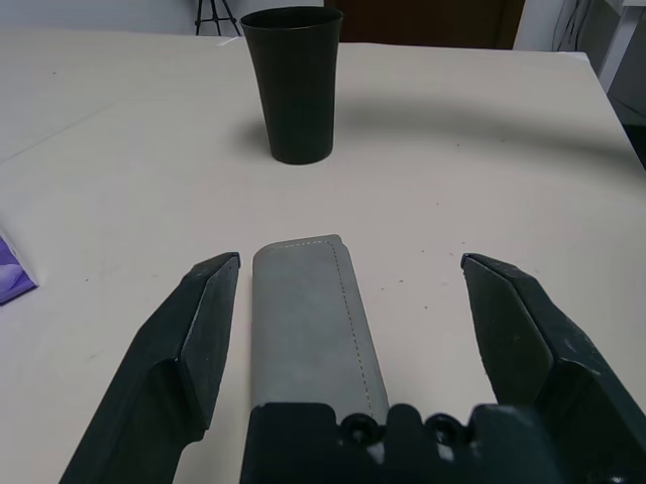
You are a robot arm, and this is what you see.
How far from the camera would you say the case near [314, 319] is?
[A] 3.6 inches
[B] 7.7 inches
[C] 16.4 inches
[B] 7.7 inches
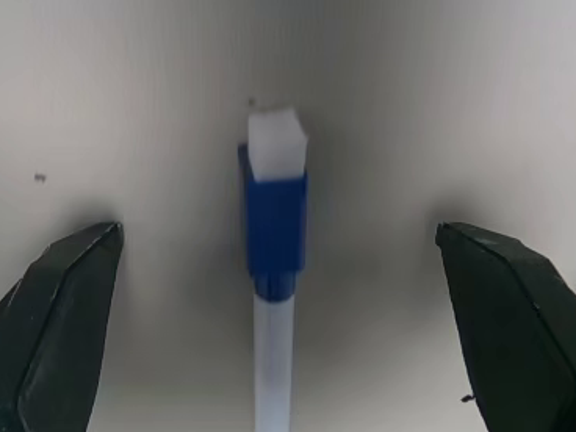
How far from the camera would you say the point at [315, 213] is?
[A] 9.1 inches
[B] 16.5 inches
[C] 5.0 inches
[C] 5.0 inches
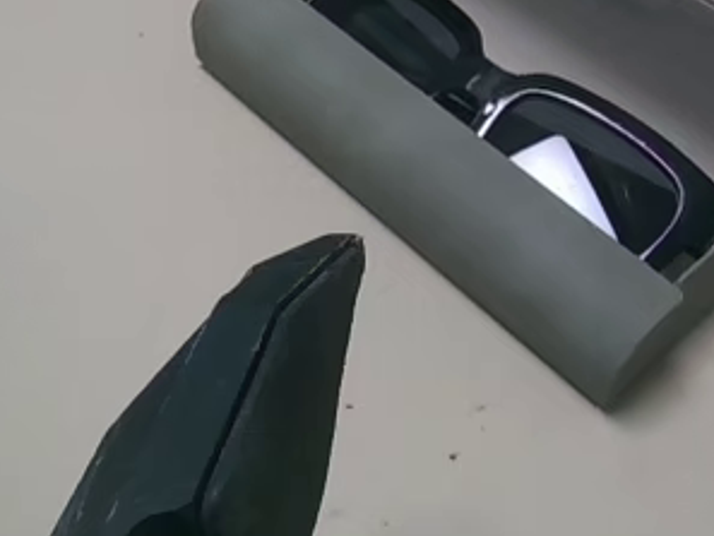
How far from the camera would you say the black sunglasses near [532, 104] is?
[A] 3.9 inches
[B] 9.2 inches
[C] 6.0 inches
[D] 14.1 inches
[B] 9.2 inches
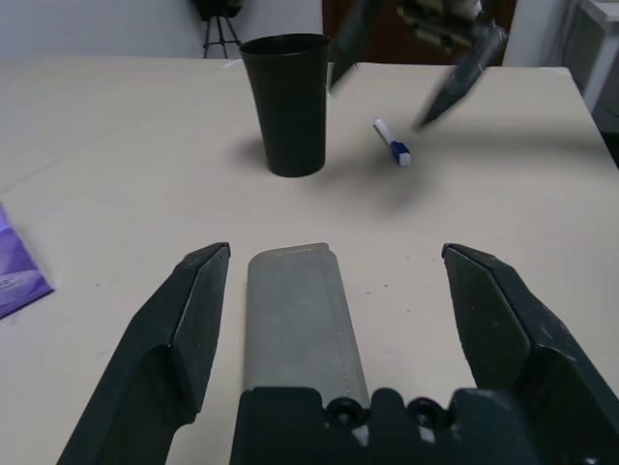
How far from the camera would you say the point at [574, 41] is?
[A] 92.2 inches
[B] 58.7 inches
[B] 58.7 inches
